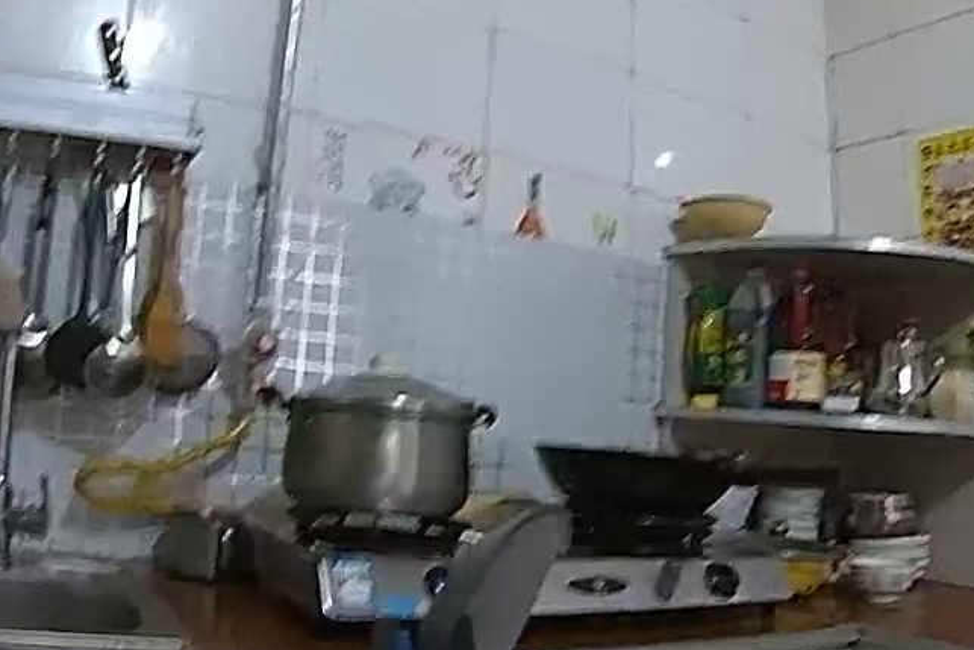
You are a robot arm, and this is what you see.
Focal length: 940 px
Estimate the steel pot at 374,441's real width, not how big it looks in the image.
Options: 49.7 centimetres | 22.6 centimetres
22.6 centimetres
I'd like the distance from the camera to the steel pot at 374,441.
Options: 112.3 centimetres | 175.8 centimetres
112.3 centimetres
